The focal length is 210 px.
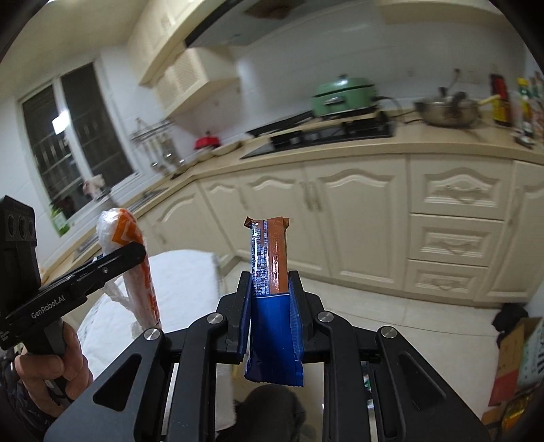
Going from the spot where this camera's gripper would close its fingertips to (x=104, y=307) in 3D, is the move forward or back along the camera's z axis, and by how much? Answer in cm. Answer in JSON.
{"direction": "forward", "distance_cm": 31.8}

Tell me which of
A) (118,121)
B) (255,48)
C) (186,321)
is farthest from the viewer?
(118,121)

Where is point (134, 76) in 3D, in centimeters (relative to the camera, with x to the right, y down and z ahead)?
(-116.8, -128.4, 121.8)

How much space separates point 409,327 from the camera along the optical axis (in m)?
0.69

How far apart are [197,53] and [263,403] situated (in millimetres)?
1628

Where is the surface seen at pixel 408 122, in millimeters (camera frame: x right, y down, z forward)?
(581, -413, 645)

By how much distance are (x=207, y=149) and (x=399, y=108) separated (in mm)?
1428

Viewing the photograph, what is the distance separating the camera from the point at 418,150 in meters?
0.46

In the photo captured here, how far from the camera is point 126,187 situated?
4.489 ft

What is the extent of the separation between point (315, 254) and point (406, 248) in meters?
0.46

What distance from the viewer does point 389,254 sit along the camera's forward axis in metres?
0.74

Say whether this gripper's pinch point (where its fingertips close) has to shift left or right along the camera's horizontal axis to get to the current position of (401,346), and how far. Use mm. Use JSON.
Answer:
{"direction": "right", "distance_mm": 46}

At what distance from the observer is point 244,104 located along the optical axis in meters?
1.32

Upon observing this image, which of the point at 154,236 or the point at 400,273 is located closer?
the point at 400,273

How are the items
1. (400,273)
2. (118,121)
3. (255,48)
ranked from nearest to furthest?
(400,273)
(255,48)
(118,121)

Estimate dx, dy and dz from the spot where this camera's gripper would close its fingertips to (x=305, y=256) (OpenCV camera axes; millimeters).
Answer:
(201, 139, 950)

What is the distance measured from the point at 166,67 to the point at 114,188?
1.02 metres

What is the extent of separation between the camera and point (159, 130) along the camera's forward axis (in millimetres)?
1485

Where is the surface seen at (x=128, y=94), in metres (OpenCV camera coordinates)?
(-1.175, -1.087, 1.236)

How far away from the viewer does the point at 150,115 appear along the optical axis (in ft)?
4.61

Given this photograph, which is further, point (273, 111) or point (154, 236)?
point (273, 111)

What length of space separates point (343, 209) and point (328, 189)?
9.9 centimetres

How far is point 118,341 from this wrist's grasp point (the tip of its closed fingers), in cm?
43.9

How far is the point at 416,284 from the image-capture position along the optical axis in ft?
2.39

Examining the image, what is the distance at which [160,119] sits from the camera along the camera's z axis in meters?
1.47

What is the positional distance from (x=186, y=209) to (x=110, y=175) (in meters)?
0.83

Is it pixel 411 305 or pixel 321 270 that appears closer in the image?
pixel 411 305
